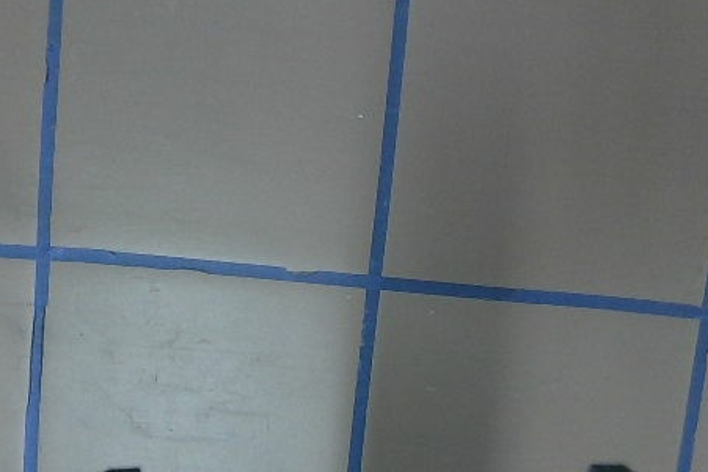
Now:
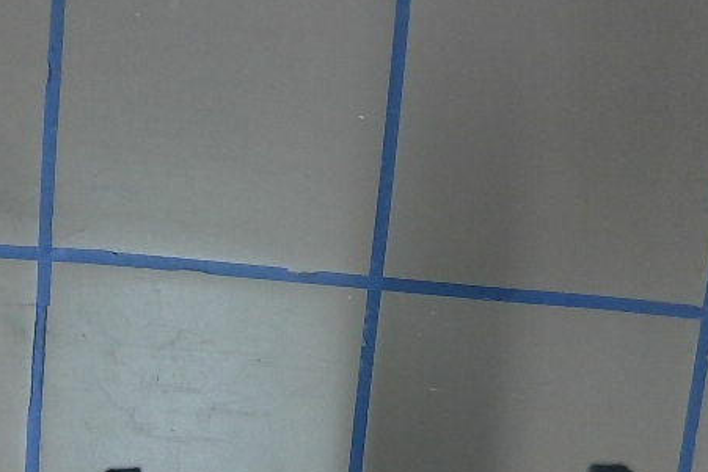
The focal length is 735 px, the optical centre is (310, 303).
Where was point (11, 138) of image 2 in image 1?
[9, 137]
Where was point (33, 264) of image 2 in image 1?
[31, 263]
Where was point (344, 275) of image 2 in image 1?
[343, 274]
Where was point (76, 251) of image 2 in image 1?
[74, 250]
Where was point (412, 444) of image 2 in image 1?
[410, 444]
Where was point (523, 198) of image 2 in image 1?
[522, 197]
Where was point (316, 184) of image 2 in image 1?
[315, 183]
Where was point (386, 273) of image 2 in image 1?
[385, 273]
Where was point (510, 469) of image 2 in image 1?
[509, 469]
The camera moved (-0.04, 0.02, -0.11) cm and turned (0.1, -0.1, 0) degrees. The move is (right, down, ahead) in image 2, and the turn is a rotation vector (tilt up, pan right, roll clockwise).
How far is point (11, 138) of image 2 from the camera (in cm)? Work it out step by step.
Same point in image 1: (9, 137)
Lens distortion: small
Without the rotation = (9, 137) rotated by (-0.1, 0.1, 0) degrees = (11, 138)
Parallax in x = 11 - 11 = 0 px, too small to triangulate
Depth ≈ 51.9 cm
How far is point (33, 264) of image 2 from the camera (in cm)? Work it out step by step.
Same point in image 1: (31, 263)
Lens distortion: small
Without the rotation = (31, 263) rotated by (-0.1, 0.1, 0) degrees = (32, 264)
Parallax in x = 32 - 33 = -1 px, too small to triangulate
Depth ≈ 52.9 cm
